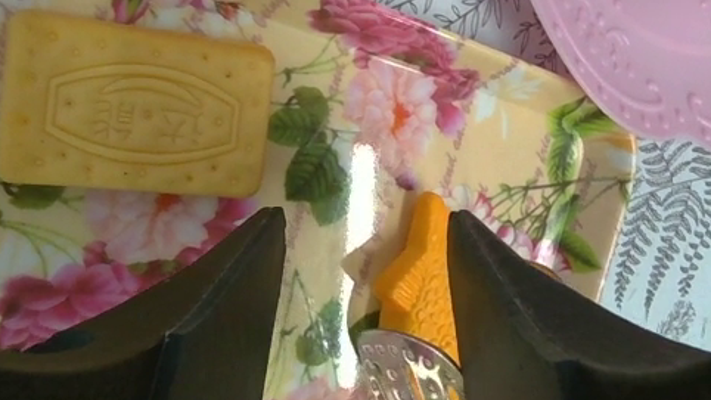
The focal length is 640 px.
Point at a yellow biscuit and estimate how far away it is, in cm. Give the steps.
Location: (136, 105)
Edge pixels: (3, 94), (267, 120)
Size in pixels = √((267 - 3)² + (120 - 94)²) = 265 px
Real size ≈ 5.4 cm
Depth = focal length × real size / size in pixels = 640 × 5.4 / 265 = 13.0 cm
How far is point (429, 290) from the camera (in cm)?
17.4
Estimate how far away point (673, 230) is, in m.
0.250
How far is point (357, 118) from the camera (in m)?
0.171
